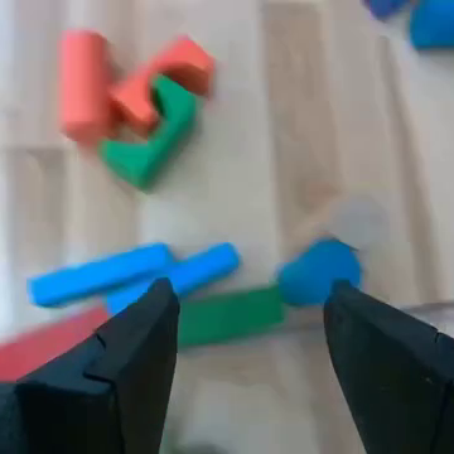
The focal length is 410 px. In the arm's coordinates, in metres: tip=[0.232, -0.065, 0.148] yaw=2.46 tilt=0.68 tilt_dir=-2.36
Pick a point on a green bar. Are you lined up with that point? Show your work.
Green bar: at (227, 314)
Where the gripper would land if it went straight down: (211, 337)
Error right in the picture ≈ 0.008 m
Error up in the picture ≈ 0.013 m
Picture right, in the arm's axes = (cos(yaw), sin(yaw)) = (cos(2.46), sin(2.46)) = (-0.777, 0.630)
Picture up, in the arm's axes = (-sin(yaw), cos(yaw)) = (-0.630, -0.777)
Move = error right × picture right + error up × picture up = 0.008 × (-0.777, 0.630) + 0.013 × (-0.630, -0.777) = (-0.014, -0.005) m
Goal = tip + move = (0.232, -0.065) + (-0.014, -0.005) = (0.218, -0.070) m
Length of the move = √((-0.014)² + (-0.005)²) = 0.015 m
Lined up (within 0.02 m)? 0.015 < 0.02, so yes
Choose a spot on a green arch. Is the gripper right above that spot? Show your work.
Green arch: at (150, 144)
Where the gripper would land if it went straight down: (211, 337)
Error right in the picture ≈ -0.037 m
Error up in the picture ≈ 0.105 m
Picture right, in the arm's axes = (cos(yaw), sin(yaw)) = (cos(2.46), sin(2.46)) = (-0.777, 0.630)
Picture up, in the arm's axes = (-sin(yaw), cos(yaw)) = (-0.630, -0.777)
Move = error right × picture right + error up × picture up = -0.037 × (-0.777, 0.630) + 0.105 × (-0.630, -0.777) = (-0.037, -0.105) m
Goal = tip + move = (0.232, -0.065) + (-0.037, -0.105) = (0.195, -0.170) m
Length of the move = √((-0.037)² + (-0.105)²) = 0.111 m
Lined up (within 0.02 m)? 0.111 ≥ 0.02, so no
